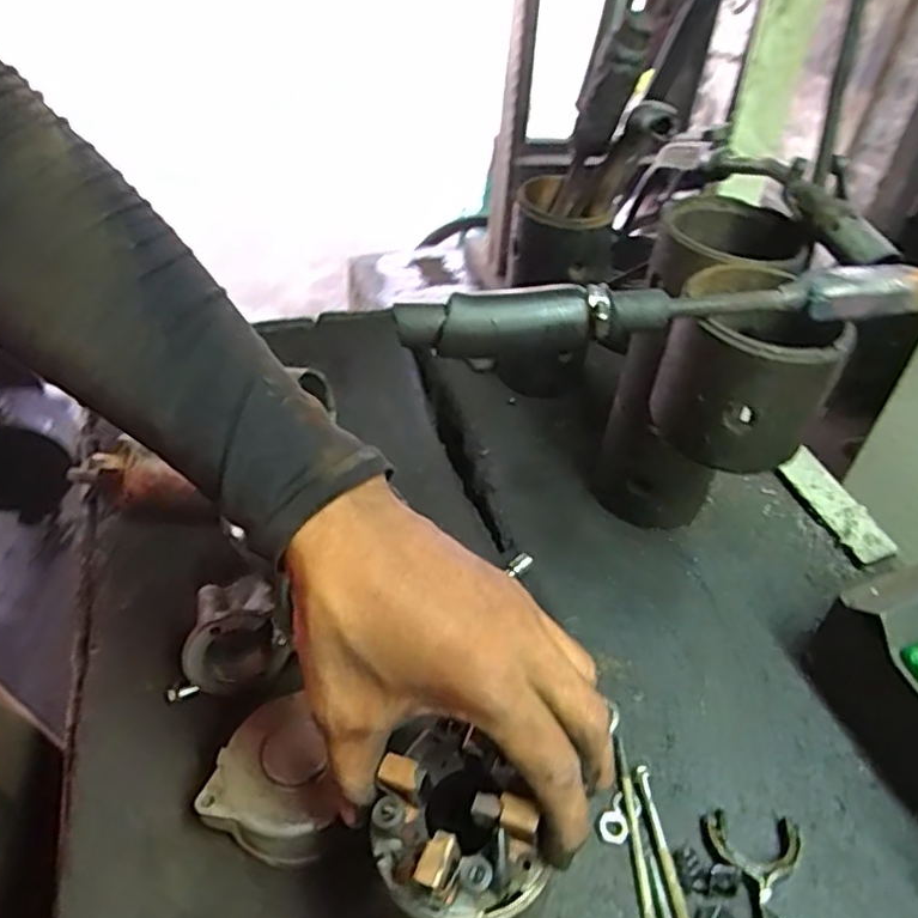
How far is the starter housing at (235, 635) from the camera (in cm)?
43.3
